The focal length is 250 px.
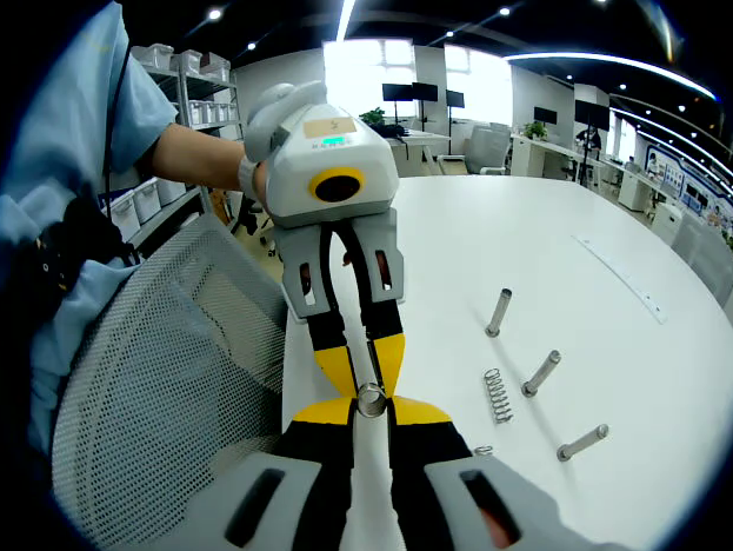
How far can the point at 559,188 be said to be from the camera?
693mm

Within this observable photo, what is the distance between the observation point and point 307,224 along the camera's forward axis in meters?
0.158

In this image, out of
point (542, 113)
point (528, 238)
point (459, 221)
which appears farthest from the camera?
point (542, 113)

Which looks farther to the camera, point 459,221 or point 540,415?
point 459,221

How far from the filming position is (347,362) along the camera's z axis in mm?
147

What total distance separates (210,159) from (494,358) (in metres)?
0.363

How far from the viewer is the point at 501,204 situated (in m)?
0.549

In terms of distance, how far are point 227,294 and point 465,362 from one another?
0.913ft

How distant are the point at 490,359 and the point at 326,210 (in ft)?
0.694

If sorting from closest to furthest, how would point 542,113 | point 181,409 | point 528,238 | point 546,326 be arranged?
point 181,409 < point 546,326 < point 528,238 < point 542,113

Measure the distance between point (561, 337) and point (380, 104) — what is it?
4.641 meters

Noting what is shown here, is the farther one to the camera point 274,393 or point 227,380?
point 274,393

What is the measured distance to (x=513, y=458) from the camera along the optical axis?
13.7cm

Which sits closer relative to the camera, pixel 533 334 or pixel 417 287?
pixel 533 334

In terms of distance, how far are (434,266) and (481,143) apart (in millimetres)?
2429

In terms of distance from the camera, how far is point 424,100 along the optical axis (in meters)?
3.538

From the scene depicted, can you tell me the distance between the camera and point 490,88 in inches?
133.73

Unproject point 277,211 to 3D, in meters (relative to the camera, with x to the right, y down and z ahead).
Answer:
(-0.051, -0.037, 0.132)

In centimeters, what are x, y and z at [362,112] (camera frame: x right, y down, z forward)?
(-8.1, -288.6, 372.0)

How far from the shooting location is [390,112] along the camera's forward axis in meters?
3.755

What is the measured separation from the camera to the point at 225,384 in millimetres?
216

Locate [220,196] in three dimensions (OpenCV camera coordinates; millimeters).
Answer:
(-1417, -777, 2029)

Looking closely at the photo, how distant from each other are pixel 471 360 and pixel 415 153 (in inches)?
102.24
